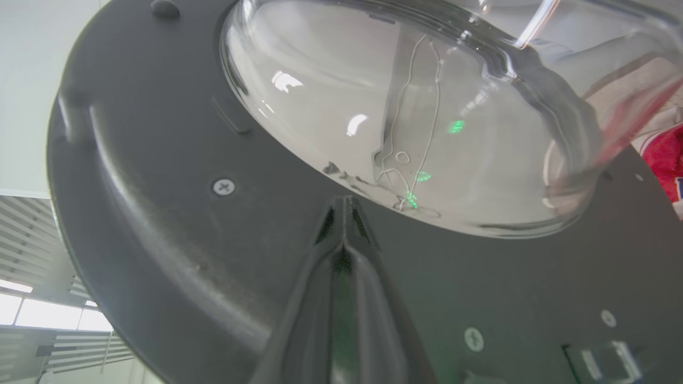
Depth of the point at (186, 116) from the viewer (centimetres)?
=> Maybe 14 centimetres.
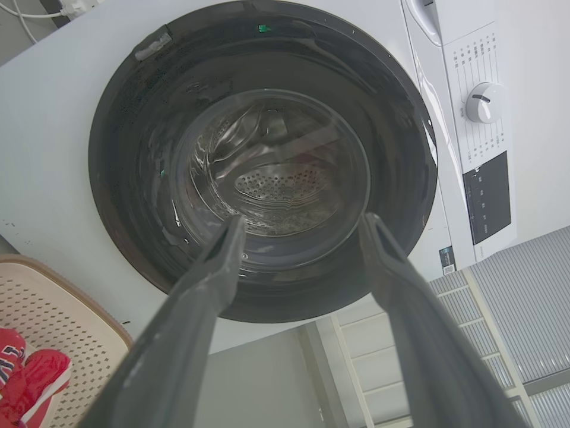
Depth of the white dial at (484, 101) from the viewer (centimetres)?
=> Maybe 39 centimetres.
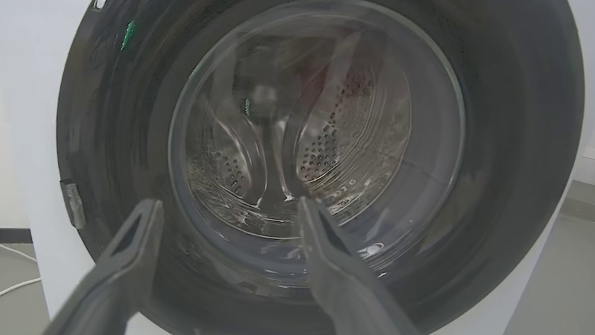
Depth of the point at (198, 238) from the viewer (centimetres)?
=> Maybe 39 centimetres.
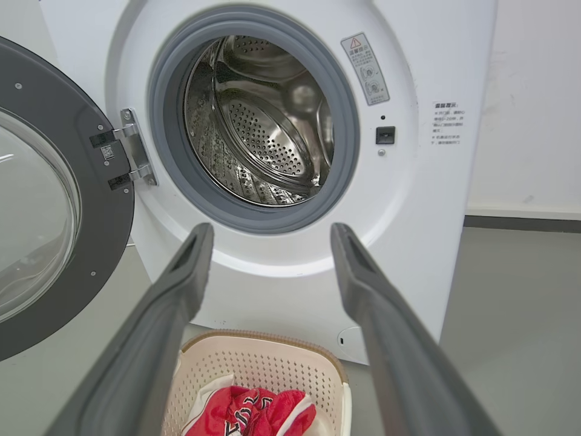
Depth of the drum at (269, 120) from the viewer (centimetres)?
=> Maybe 81 centimetres.
